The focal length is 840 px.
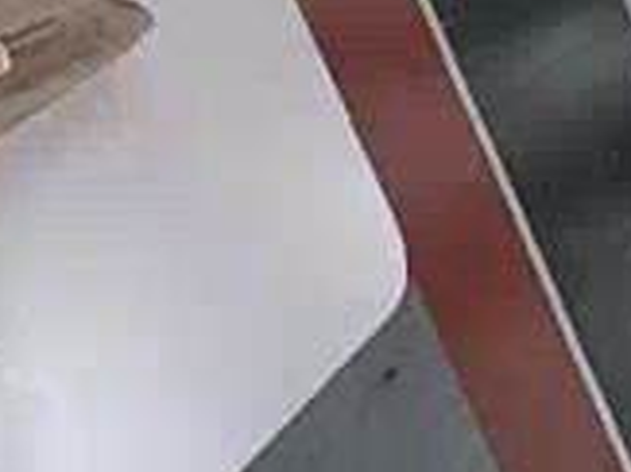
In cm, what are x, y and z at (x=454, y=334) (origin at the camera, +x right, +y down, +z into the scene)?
(38.5, 27.2, 245.1)

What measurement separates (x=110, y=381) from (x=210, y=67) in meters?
0.16

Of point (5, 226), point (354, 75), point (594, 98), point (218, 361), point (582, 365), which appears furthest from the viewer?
point (594, 98)

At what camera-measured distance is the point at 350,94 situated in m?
2.36

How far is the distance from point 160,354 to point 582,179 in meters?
3.77

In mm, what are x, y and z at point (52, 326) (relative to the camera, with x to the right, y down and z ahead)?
(-84, 29, 267)

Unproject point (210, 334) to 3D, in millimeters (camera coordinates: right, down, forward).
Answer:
(-41, 38, 328)

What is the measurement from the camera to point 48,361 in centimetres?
26.2

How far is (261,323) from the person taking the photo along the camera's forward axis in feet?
1.17

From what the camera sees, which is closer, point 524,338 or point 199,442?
point 199,442

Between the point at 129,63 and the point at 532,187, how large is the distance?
3130 millimetres

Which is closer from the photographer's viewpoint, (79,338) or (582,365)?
(79,338)

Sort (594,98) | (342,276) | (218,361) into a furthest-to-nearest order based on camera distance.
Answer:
(594,98)
(342,276)
(218,361)

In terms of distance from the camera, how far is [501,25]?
3625mm

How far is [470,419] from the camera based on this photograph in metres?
2.37

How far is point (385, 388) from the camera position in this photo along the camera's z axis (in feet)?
6.84

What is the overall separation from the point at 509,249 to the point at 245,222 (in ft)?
8.73

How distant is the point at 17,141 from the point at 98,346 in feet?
0.24

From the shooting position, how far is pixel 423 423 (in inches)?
85.89

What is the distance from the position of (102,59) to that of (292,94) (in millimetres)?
141

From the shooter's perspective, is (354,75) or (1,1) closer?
(1,1)

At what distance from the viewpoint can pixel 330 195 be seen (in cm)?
43.0

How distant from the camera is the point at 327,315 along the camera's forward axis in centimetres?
39.7
